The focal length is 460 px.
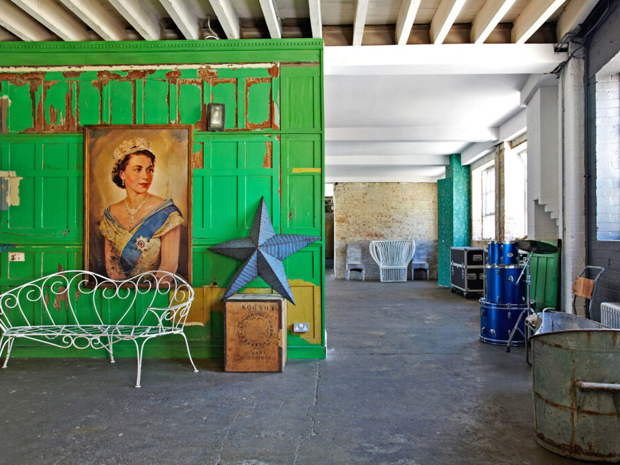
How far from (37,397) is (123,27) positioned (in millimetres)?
3757

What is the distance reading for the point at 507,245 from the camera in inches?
208

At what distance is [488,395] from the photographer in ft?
11.6

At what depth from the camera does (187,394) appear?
3.55 metres

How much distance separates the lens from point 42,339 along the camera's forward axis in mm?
4722

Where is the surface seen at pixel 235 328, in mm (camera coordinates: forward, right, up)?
(4103, -669, -863)

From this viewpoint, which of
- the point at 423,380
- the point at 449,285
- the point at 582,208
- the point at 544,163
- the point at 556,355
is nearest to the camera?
the point at 556,355

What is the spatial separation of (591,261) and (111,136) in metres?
5.05

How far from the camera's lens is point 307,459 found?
2.51 meters

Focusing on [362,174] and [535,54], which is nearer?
[535,54]

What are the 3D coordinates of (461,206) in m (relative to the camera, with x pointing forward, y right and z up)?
(11.23, 3.75, 0.65)

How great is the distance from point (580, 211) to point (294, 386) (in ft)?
11.1

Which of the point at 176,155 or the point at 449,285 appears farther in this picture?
the point at 449,285

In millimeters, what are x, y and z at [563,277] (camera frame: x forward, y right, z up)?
(5012, 2807, -502)

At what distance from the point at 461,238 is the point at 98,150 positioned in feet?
29.2

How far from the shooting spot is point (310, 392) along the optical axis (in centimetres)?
360

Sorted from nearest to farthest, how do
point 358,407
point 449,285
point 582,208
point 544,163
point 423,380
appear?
point 358,407
point 423,380
point 582,208
point 544,163
point 449,285

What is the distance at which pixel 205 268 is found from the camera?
465 centimetres

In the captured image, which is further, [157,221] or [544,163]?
[544,163]

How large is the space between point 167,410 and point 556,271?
473 cm

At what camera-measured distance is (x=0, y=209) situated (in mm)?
4769

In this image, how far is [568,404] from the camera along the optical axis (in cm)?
247

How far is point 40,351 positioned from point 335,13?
15.3ft
